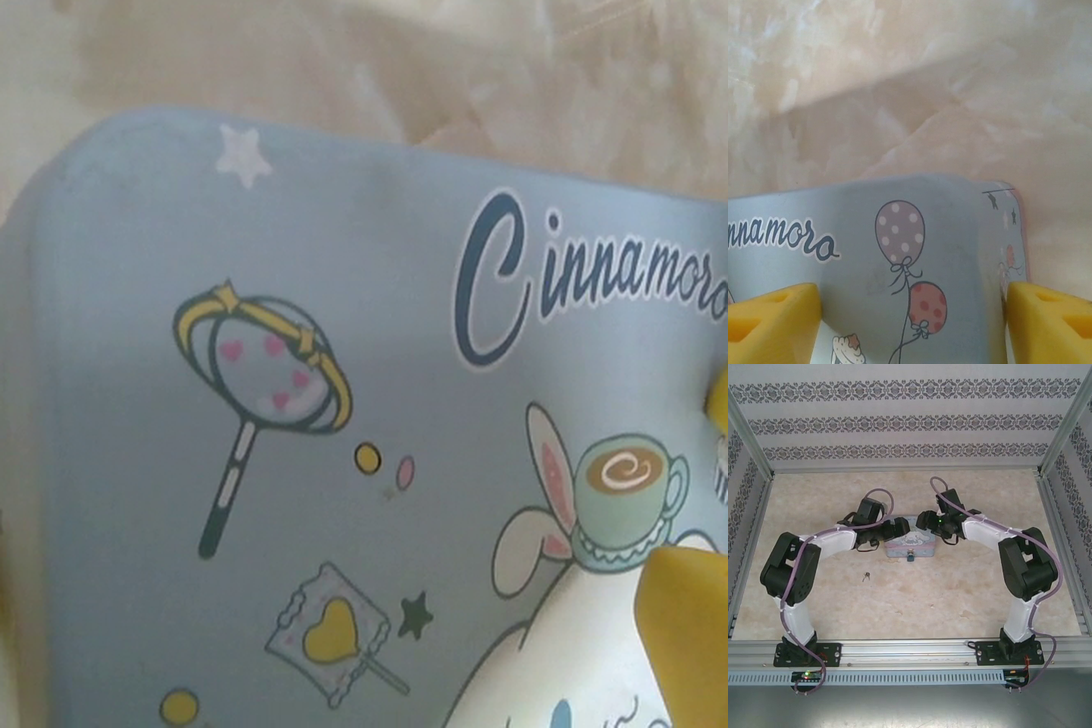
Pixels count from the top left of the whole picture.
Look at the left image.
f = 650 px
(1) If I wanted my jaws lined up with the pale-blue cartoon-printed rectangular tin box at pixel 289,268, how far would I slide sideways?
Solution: 3 mm to the left
